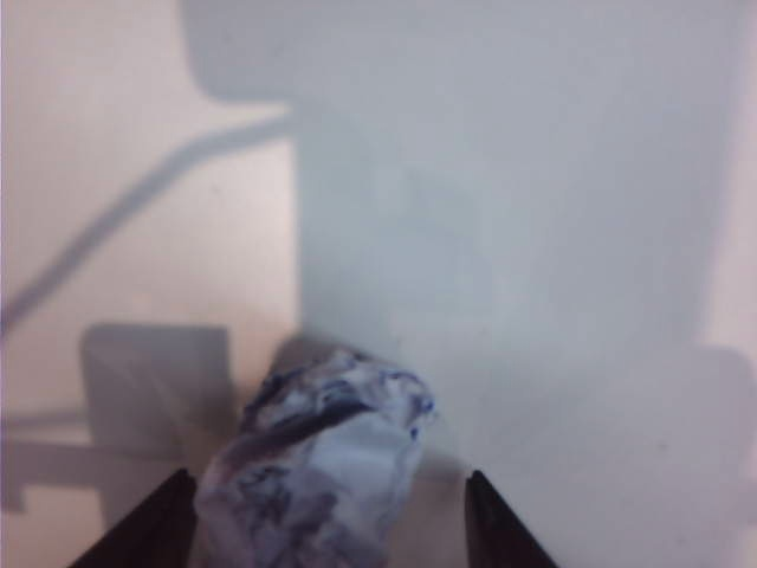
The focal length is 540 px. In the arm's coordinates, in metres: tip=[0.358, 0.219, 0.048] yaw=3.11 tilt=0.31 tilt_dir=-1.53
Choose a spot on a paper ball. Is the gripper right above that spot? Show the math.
Paper ball: at (319, 463)
Where the gripper would land: (335, 491)
Offset right in the picture ≈ -0.001 m
Offset up in the picture ≈ 0.012 m
Picture right, in the arm's axes = (cos(yaw), sin(yaw)) = (cos(3.11), sin(3.11)) = (-1.000, 0.032)
Picture up, in the arm's axes = (-sin(yaw), cos(yaw)) = (-0.032, -1.000)
Move = offset right × picture right + offset up × picture up = -0.001 × (-1.000, 0.032) + 0.012 × (-0.032, -1.000) = (0.001, -0.012) m
Target = tip + move = (0.358, 0.219) + (0.001, -0.012) = (0.359, 0.207) m
Distance to move = √(0.001² + (-0.012)²) = 0.012 m
Lined up (within 0.02 m)? 0.012 < 0.02, so yes
